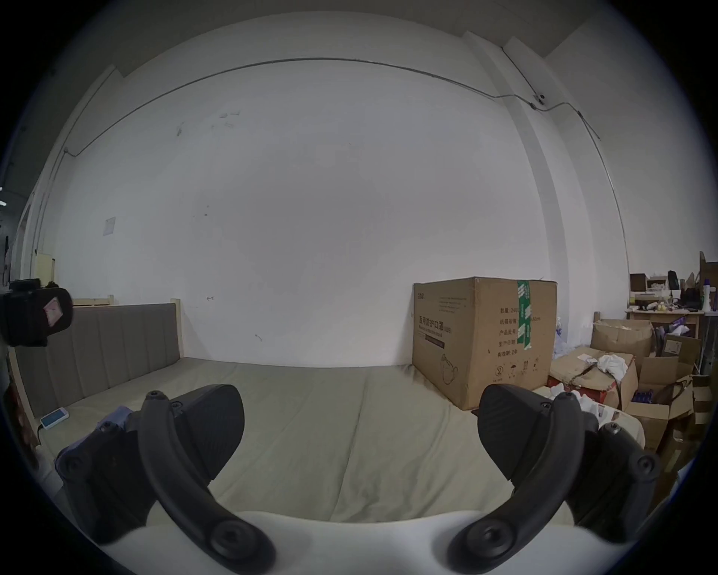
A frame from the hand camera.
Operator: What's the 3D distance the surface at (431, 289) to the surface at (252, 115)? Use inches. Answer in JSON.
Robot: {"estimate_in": 71.6}
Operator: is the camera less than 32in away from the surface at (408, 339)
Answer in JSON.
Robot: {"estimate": false}
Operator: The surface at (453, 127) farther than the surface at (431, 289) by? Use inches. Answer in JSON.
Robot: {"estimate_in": 12.5}
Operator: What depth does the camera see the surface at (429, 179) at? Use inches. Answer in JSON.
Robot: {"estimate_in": 51.2}
